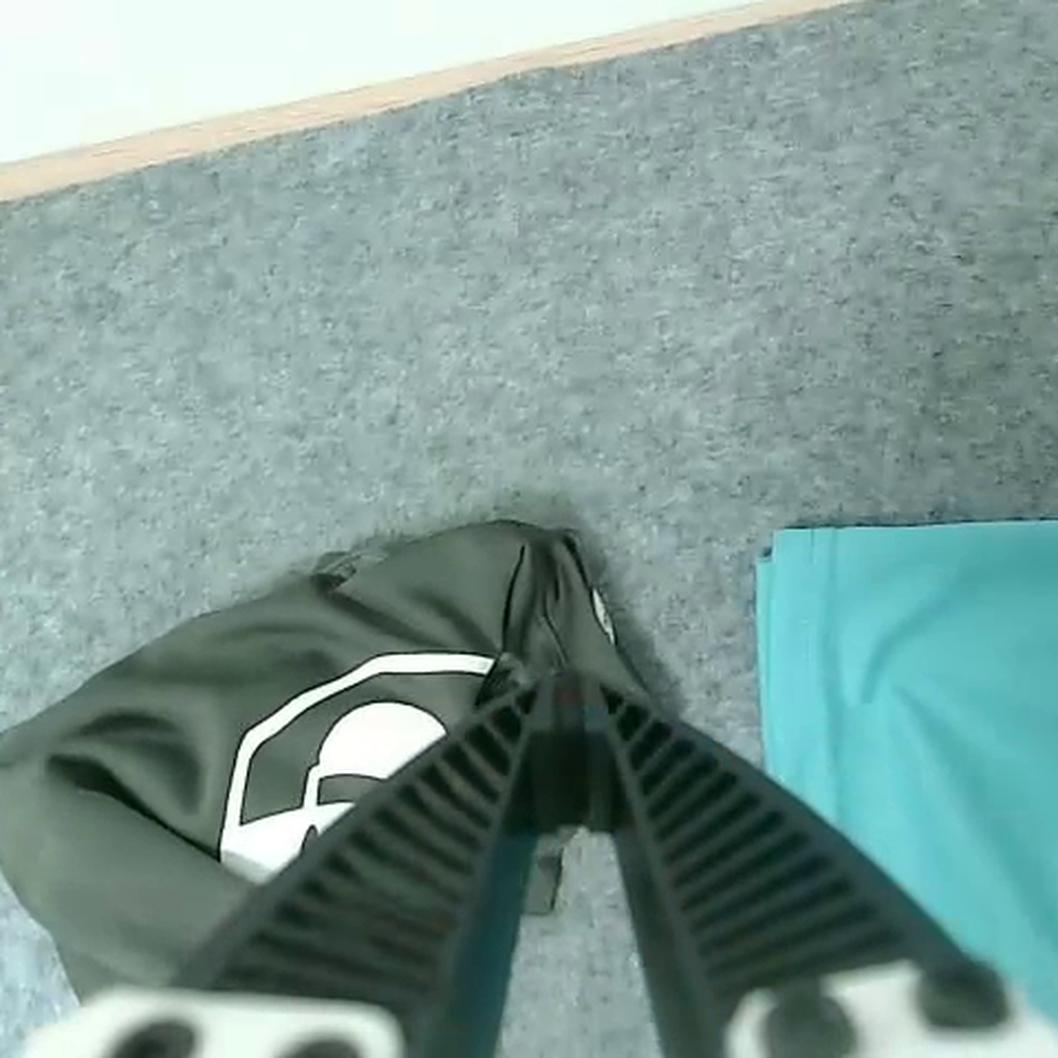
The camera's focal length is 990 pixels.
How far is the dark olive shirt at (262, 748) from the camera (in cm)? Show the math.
Actual size ≈ 18.0 cm
Edge pixels: (19, 896), (581, 556)
Size in pixels = √((581 - 19)² + (896 - 556)²) = 657 px
Distance from the camera = focal length · actual size / size in pixels = 990 · 18.0 / 657 = 27.1 cm
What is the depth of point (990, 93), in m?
0.334
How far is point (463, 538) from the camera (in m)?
0.295
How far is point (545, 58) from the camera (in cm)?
36.9
